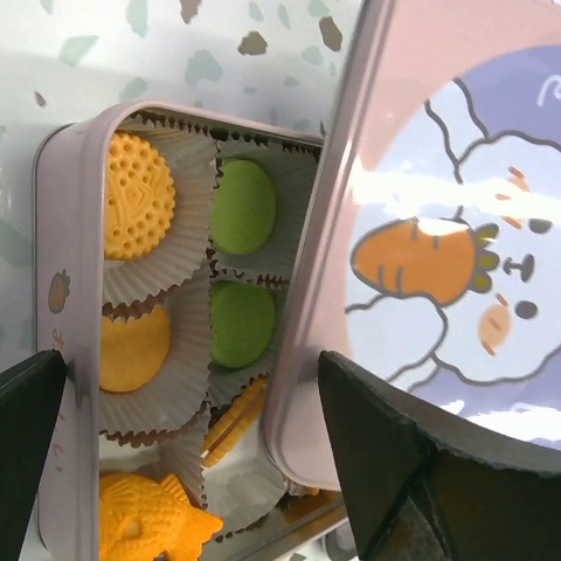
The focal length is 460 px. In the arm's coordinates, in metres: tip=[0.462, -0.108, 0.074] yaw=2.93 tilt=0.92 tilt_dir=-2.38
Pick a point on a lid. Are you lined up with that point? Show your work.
Lid: at (436, 268)
Spot straight below the gripper: (147, 342)
Error right in the picture ≈ 0.067 m
Error up in the picture ≈ 0.031 m
Picture right, in the arm's axes = (cos(yaw), sin(yaw)) = (cos(2.93), sin(2.93)) = (-0.978, 0.210)
Picture up, in the arm's axes = (-sin(yaw), cos(yaw)) = (-0.210, -0.978)
Move = error right × picture right + error up × picture up = 0.067 × (-0.978, 0.210) + 0.031 × (-0.210, -0.978) = (-0.072, -0.016) m
New position = tip + move = (0.462, -0.108) + (-0.072, -0.016) = (0.390, -0.124) m
Distance to move = √((-0.072)² + (-0.016)²) = 0.074 m
Lined up (within 0.02 m)? 0.074 ≥ 0.02, so no
